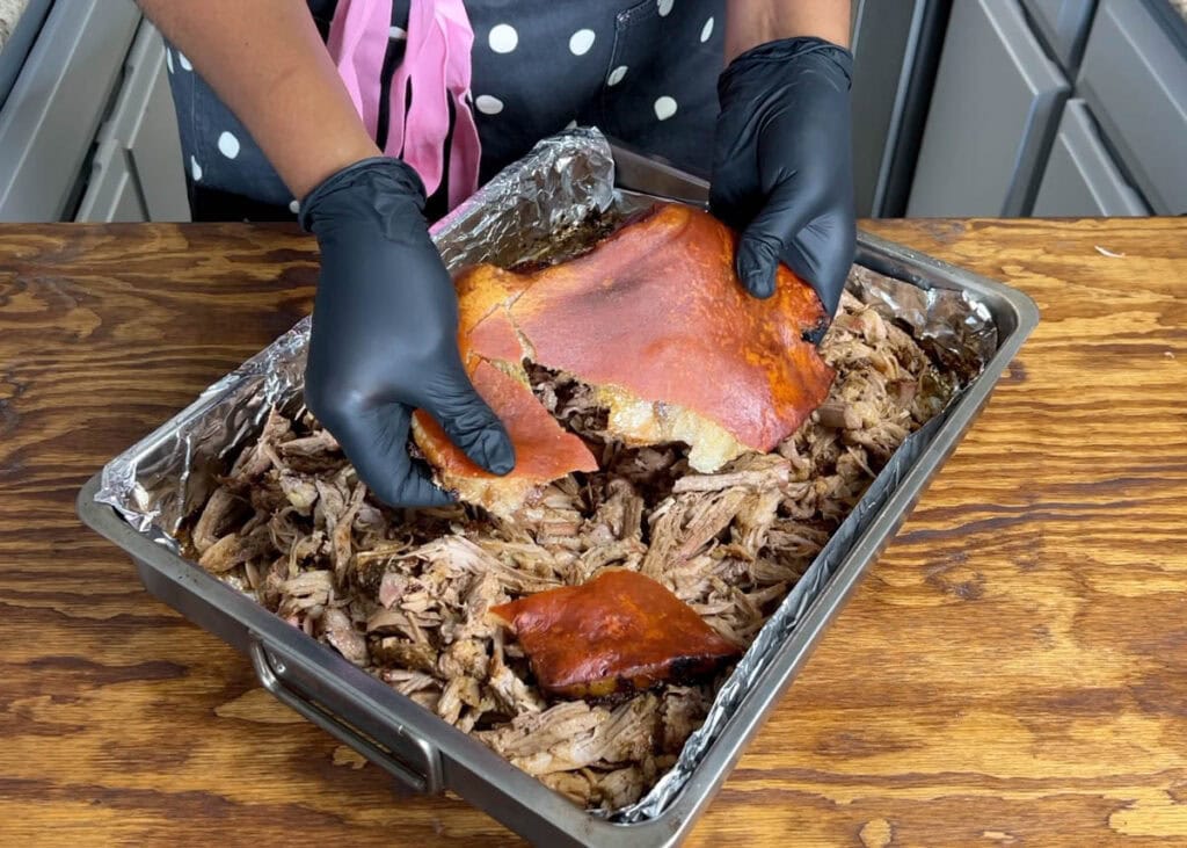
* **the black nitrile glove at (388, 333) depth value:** 0.845 m.
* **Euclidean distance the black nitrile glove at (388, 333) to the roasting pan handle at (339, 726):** 0.194 m.
